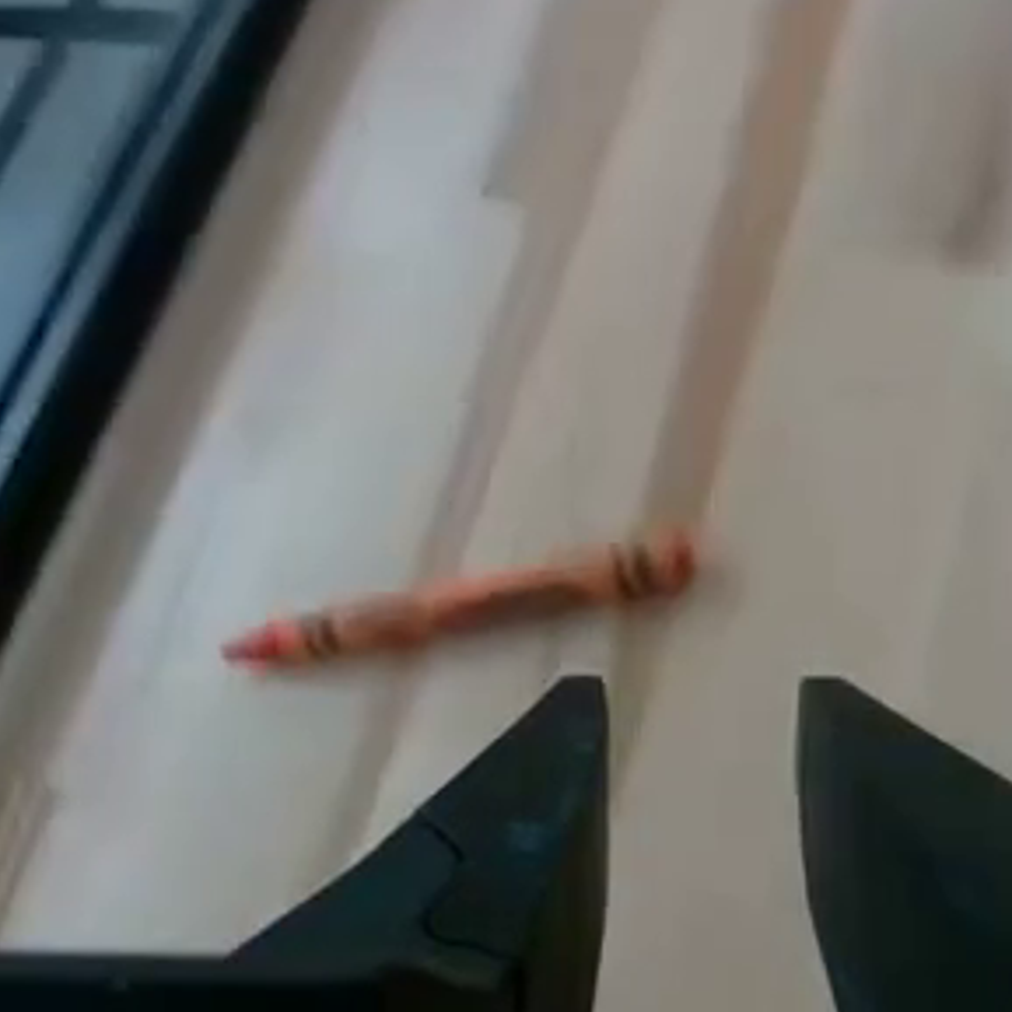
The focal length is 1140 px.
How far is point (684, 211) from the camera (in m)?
0.24
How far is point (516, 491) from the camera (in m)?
0.22
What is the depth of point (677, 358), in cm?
22.4
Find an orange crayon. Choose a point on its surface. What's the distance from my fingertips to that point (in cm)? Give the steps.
Where the fingertips would meet: at (714, 736), depth: about 11.0 cm
Orange crayon: at (460, 604), depth: about 20.9 cm
Forward = object depth - fingertip depth = 20.9 - 11.0 = 9.9 cm
Right of the fingertips: about -3.8 cm
Down from the fingertips: about -0.7 cm
Distance = sqrt(forward^2 + right^2 + down^2) = sqrt(9.9^2 + (-3.8)^2 + (-0.7)^2) = 10.6 cm
